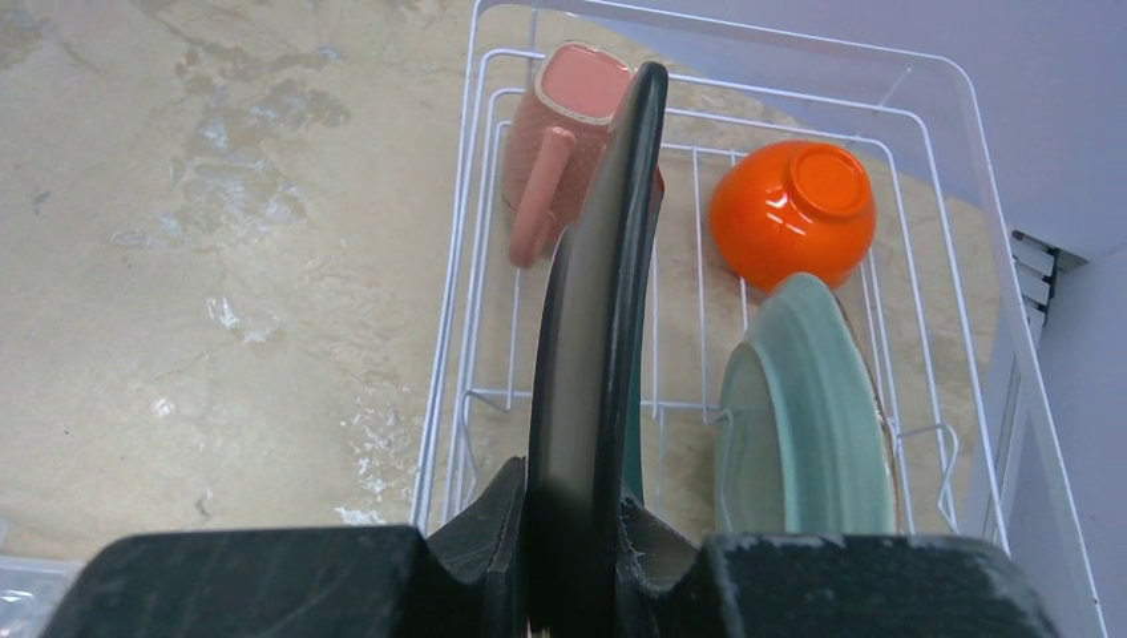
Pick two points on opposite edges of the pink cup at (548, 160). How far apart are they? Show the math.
Real size ≈ 11.9 cm
Edge pixels: (510, 261), (592, 46)
Apparent size = sqrt((592 - 510)^2 + (261 - 46)^2) = 230 px
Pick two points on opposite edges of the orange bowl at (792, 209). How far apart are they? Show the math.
Real size ≈ 10.0 cm
Edge pixels: (710, 220), (874, 210)
Apparent size = sqrt((874 - 710)^2 + (220 - 210)^2) = 164 px
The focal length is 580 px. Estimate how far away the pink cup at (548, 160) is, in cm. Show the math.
Depth = focal length * real size / apparent size = 580 * 11.9 / 230 = 30.0 cm
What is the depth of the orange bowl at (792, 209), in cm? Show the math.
Depth = focal length * real size / apparent size = 580 * 10.0 / 164 = 35.4 cm
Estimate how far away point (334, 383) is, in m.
0.35
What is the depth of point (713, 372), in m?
0.38
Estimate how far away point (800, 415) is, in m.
0.20
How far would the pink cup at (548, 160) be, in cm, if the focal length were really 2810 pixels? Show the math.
Depth = focal length * real size / apparent size = 2810 * 11.9 / 230 = 145.4 cm
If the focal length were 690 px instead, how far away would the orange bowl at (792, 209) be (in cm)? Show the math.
Depth = focal length * real size / apparent size = 690 * 10.0 / 164 = 42.1 cm
